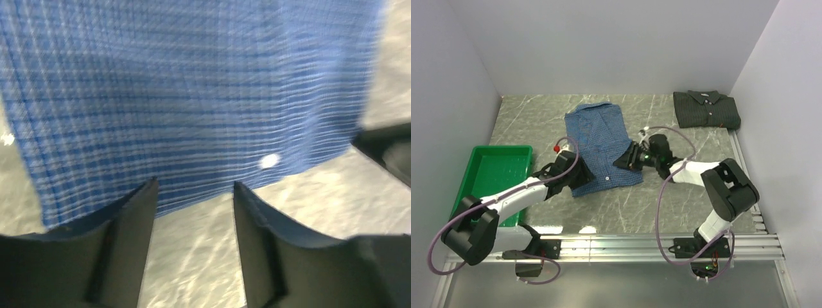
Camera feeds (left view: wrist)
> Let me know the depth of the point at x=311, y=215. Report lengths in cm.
around 33 cm
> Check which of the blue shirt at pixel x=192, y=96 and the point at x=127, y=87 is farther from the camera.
the blue shirt at pixel x=192, y=96
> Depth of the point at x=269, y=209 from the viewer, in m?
around 0.10 m
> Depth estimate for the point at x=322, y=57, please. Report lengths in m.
around 0.24 m
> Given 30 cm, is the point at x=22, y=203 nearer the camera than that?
yep
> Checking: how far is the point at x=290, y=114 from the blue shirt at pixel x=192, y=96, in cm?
around 11 cm
